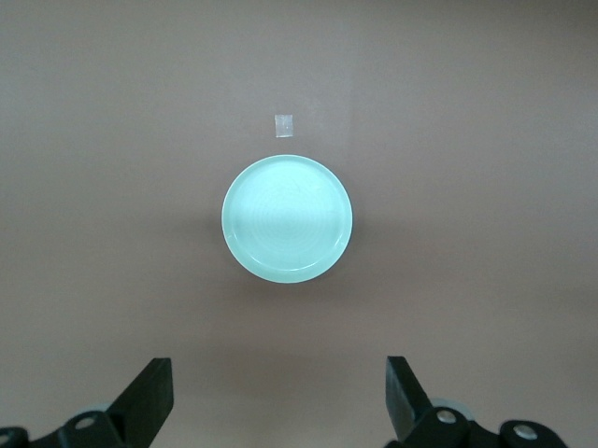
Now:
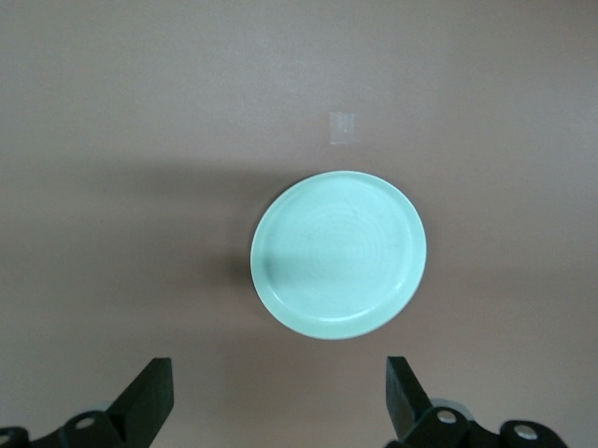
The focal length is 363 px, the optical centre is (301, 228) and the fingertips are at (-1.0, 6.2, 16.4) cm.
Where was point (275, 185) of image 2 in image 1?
[239, 168]
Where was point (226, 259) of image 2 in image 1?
[205, 223]
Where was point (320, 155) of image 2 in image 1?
[270, 145]
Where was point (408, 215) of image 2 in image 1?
[337, 187]
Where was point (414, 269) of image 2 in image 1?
[346, 228]
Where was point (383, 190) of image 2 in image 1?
[317, 170]
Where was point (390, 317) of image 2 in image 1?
[330, 266]
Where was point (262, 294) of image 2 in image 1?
[232, 249]
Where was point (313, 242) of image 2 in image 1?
[269, 209]
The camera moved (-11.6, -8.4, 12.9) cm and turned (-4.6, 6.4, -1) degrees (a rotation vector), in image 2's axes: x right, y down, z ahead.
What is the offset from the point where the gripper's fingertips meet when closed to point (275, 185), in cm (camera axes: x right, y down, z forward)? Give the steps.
Same point in image 1: (239, 168)
Lens distortion: small
Corrected for the turn = (239, 168) rotated by (4.6, -6.4, 1) degrees = (196, 134)
Parallax in x = 196 - 275 = -79 px
Pixels from centre = 196 - 301 = -105 px
Depth = (focal length * move right - pixels from centre * move ahead) / parallax = (363 * (-11.6) - (-105) * 12.9) / (-79) = (-4210.8 - (-1354.5)) / (-79) = -2856.3 / (-79) = 36.2 cm
Right of the camera = (x - centre x) * depth / focal length = (275 - 301) * 36.2 / 363 = -2.6 cm
Down from the camera = (y - centre y) * depth / focal length = (185 - 228) * 36.2 / 363 = -4.3 cm
Offset = (right, down, depth) - fingertips = (-2.6, -4.3, 36.2) - (-1.0, 6.2, 16.4) = (-1.6, -10.5, 19.8) cm
Would the fingertips close on that exact spot? no
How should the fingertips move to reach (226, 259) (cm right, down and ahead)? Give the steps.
Same point in image 1: (205, 223)
Lens distortion: small
Corrected for the turn = (205, 223) rotated by (4.6, -6.4, 1) degrees = (160, 191)
Parallax in y = 191 - 259 = -68 px
Pixels from centre = 191 - 228 = -37 px
Depth = (focal length * move down - pixels from centre * move ahead) / parallax = (363 * (-8.4) - (-37) * 12.9) / (-68) = (-3049.2 - (-477.3)) / (-68) = -2571.9 / (-68) = 37.8 cm
Right of the camera = (x - centre x) * depth / focal length = (226 - 301) * 37.8 / 363 = -7.8 cm
Down from the camera = (y - centre y) * depth / focal length = (259 - 228) * 37.8 / 363 = 3.2 cm
Offset = (right, down, depth) - fingertips = (-7.8, 3.2, 37.8) - (-1.0, 6.2, 16.4) = (-6.8, -3.0, 21.4) cm
Would the fingertips close on that exact spot? no
